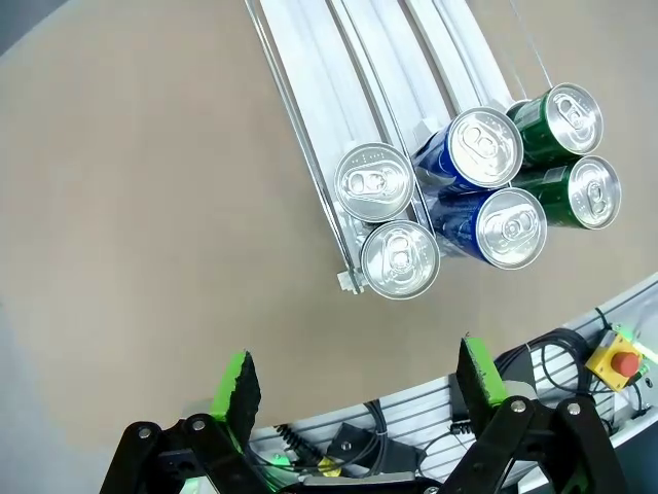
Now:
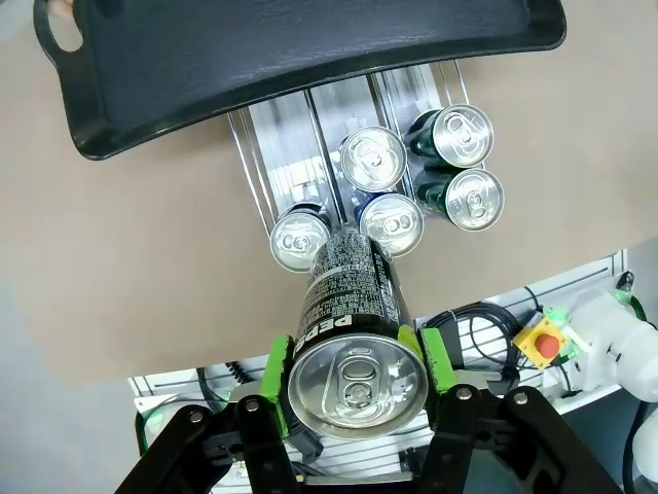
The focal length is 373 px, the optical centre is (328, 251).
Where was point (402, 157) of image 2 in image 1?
[518, 145]
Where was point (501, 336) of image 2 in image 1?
[572, 361]
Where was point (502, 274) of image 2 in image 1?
[588, 289]
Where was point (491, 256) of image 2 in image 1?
[577, 270]
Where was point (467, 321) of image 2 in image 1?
[539, 351]
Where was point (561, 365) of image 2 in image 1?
[635, 384]
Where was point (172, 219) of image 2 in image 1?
[210, 252]
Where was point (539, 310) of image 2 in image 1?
[608, 328]
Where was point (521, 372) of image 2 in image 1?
[594, 397]
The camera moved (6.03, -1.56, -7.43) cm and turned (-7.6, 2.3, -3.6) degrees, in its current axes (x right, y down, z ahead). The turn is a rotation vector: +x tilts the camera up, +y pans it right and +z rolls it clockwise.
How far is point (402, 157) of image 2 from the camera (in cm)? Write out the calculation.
In image 1: (518, 145)
Lens distortion: too large to triangulate
Depth by eye ≈ 28.1 cm
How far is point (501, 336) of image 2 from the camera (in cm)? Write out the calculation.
In image 1: (572, 361)
Lens distortion: too large to triangulate
Depth by eye ≈ 62.7 cm
